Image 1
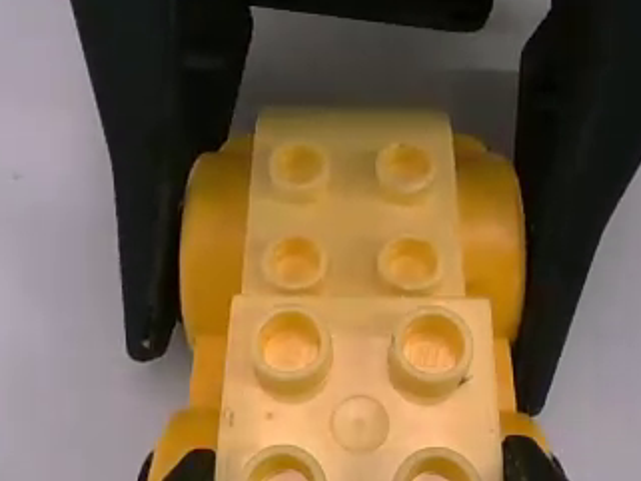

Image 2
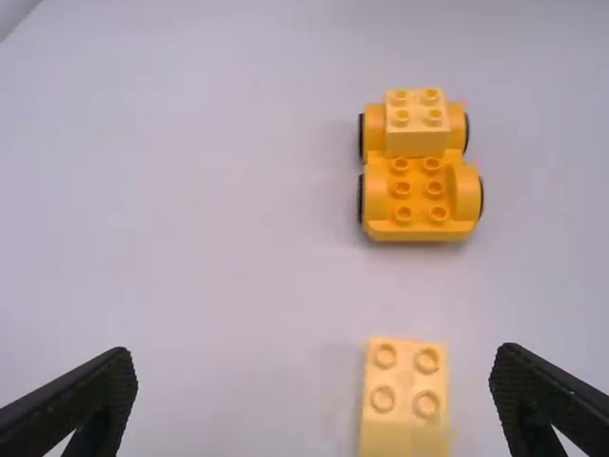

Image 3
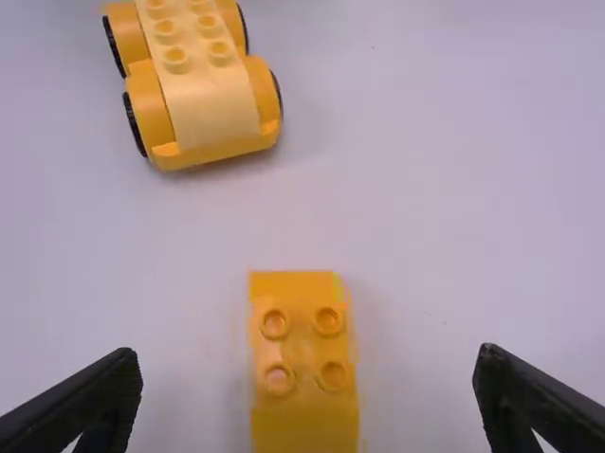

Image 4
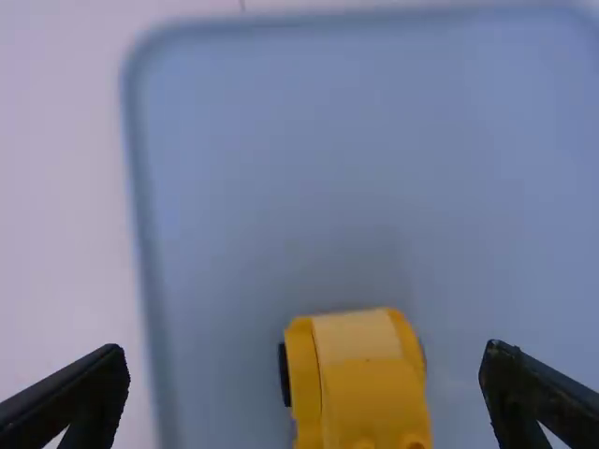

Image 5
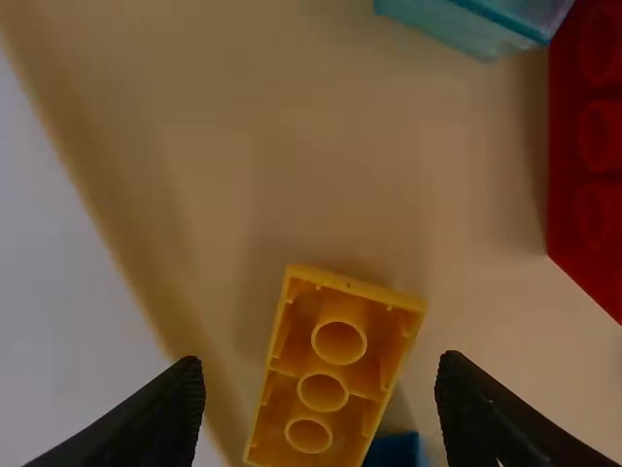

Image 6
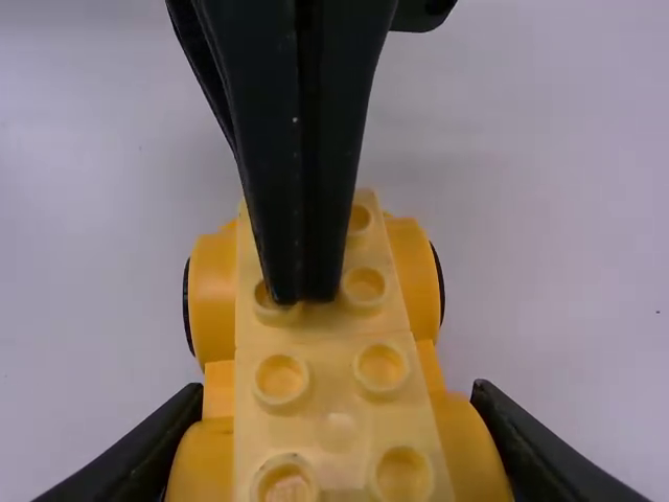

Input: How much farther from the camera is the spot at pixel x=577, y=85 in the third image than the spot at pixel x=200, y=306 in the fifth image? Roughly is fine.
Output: 10 centimetres
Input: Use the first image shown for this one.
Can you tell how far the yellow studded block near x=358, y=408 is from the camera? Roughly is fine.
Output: 9 centimetres
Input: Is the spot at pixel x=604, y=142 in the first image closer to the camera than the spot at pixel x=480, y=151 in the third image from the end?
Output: yes
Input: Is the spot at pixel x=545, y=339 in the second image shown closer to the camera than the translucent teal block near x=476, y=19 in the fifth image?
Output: no
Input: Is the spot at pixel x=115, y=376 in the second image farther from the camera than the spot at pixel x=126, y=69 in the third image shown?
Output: no
